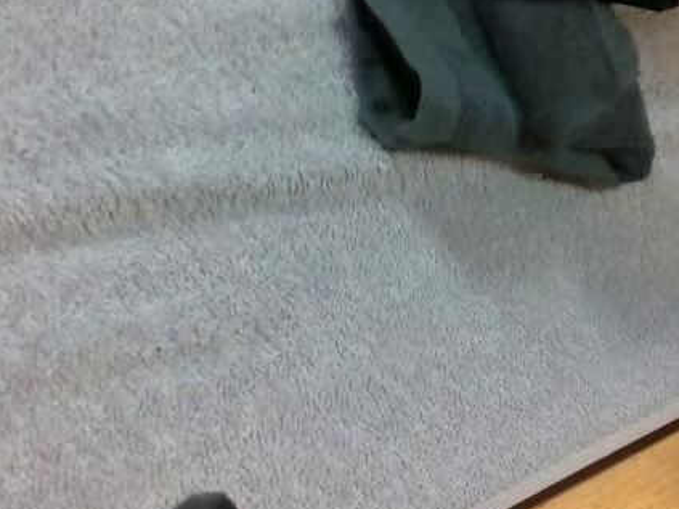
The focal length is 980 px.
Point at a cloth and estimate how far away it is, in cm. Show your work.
Position in the image: (527, 82)
Edge pixels: (354, 44), (600, 4)
Apparent size = sqrt((600 - 354)^2 + (44 - 4)^2) = 249 px
True size ≈ 9.7 cm
Distance from the camera = focal length * true size / apparent size = 980 * 9.7 / 249 = 38.2 cm
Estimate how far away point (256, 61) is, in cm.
35.9
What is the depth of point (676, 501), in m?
0.430
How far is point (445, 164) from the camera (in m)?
0.399
